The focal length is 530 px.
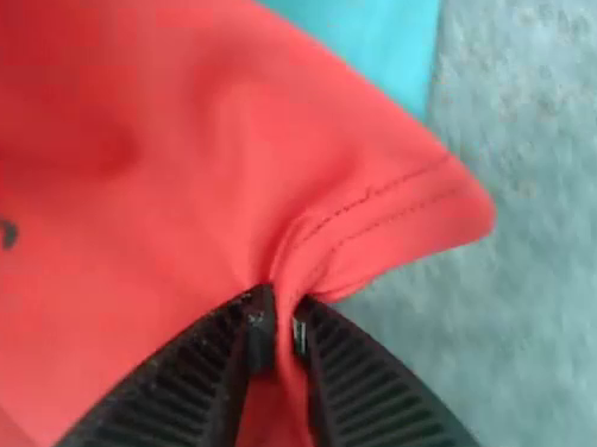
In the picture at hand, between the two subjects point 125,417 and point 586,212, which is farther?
point 586,212

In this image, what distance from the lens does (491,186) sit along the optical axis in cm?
13.0

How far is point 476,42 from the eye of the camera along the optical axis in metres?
0.132

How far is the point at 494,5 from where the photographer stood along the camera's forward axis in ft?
0.436

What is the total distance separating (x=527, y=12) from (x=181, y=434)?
12.6 cm

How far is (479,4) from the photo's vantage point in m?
0.132

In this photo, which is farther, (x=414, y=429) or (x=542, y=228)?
(x=542, y=228)

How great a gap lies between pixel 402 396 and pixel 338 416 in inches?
0.48

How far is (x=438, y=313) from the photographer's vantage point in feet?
0.416

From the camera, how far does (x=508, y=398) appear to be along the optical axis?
0.128 metres

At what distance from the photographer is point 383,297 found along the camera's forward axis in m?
0.121

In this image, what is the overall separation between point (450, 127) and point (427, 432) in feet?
0.240

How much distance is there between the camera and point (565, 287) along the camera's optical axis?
13.2cm

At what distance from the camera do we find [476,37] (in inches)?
5.19

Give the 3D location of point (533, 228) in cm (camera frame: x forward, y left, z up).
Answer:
(13.2, -5.9, -0.1)

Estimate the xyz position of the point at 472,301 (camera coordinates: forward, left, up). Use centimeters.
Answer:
(12.8, -4.2, -1.9)

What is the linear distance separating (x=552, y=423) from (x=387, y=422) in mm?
65

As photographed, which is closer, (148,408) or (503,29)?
(148,408)

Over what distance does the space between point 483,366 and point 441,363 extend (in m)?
0.011

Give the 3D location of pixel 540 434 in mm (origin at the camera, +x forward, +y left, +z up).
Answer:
(129, -59, -51)
